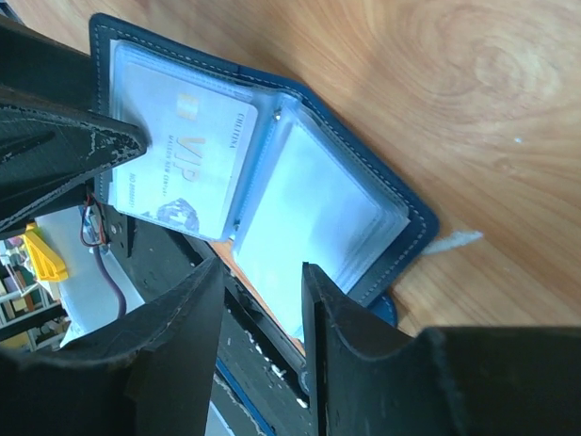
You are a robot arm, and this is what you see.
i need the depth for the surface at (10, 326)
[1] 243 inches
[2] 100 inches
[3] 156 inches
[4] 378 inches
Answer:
3
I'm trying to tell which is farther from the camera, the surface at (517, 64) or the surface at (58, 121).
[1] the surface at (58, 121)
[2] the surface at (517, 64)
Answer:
1
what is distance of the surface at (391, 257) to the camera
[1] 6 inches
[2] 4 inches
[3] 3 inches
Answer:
1
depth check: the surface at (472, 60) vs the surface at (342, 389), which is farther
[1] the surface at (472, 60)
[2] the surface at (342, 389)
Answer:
1
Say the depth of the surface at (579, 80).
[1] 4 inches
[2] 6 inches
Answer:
1
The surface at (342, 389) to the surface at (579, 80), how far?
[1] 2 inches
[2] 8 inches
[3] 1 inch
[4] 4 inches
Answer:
4
